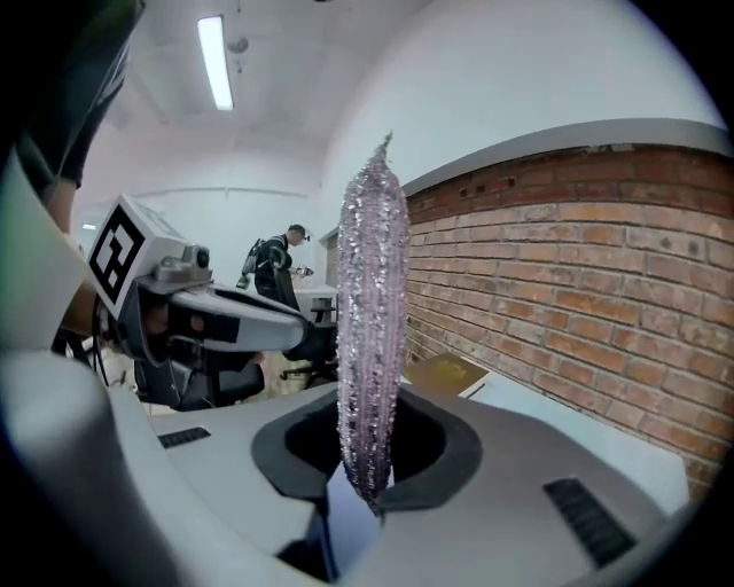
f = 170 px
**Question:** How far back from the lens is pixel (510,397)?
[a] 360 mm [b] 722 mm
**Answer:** [a]

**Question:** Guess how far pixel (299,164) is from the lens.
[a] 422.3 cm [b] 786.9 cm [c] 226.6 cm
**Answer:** [c]

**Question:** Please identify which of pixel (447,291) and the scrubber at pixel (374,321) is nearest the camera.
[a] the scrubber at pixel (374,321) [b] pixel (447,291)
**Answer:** [a]

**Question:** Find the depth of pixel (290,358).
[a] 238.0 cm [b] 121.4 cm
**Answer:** [b]

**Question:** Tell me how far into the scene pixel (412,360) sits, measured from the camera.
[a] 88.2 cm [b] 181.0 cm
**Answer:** [a]

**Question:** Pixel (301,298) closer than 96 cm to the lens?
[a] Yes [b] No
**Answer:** [b]

